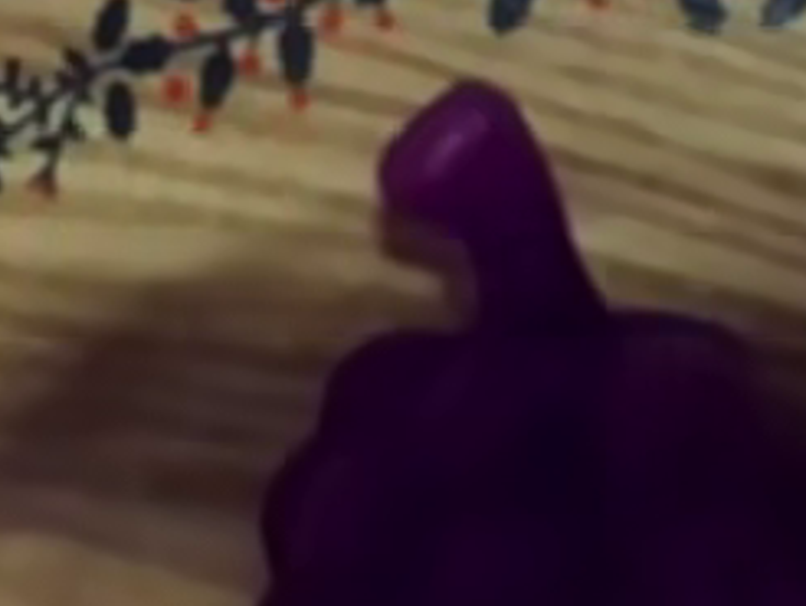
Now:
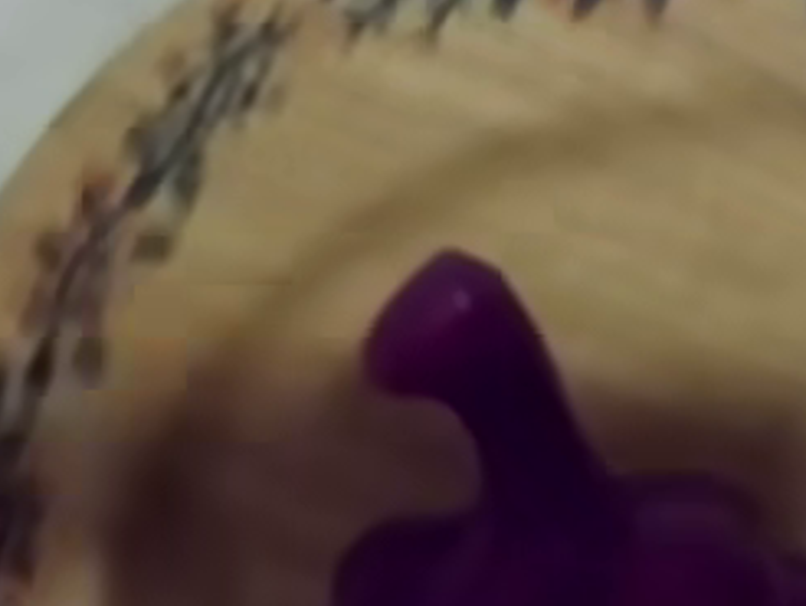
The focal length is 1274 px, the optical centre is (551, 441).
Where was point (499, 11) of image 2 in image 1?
[116, 129]
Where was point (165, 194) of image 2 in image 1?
out of view
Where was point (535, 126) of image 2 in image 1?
[187, 263]
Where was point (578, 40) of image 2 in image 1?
[212, 144]
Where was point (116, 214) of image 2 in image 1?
out of view
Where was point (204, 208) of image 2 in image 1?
out of view
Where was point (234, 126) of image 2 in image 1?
out of view
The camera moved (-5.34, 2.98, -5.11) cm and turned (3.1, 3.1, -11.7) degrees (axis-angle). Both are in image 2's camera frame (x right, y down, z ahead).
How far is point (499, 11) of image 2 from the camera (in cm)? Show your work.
Same point in image 1: (116, 129)
Lens distortion: too large to triangulate
Depth by eye ≈ 22.3 cm
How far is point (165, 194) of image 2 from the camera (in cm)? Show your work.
Same point in image 1: out of view, so can't triangulate
Depth by eye ≈ 22.8 cm
